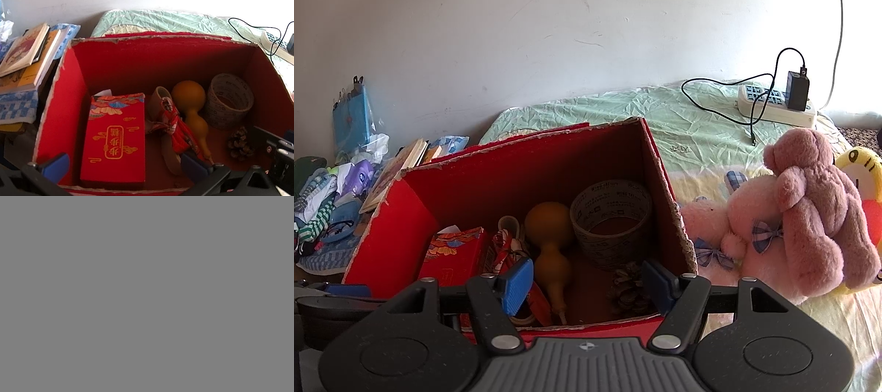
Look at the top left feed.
### What would you say the width of the red gift box at (115, 141) is? Report lengths in centimeters. Reply in plain English.
I'd estimate 7.8 centimeters.

### Report the depth value at the red gift box at (115, 141). Report lengths in centimeters. Reply in plain English.
Looks like 21.6 centimeters.

